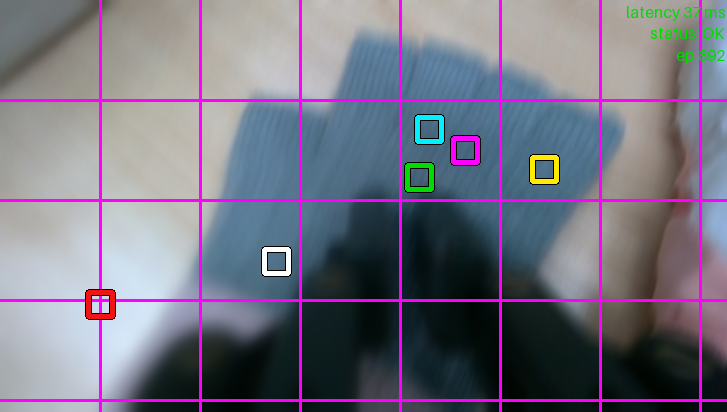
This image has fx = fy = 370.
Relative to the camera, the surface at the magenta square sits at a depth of 0.101 m.
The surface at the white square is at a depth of 0.094 m.
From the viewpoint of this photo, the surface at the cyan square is 0.105 m away.
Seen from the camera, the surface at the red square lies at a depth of 0.112 m.
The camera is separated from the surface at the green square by 0.100 m.
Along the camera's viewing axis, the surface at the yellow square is 0.098 m out.
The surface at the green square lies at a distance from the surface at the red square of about 0.103 m.
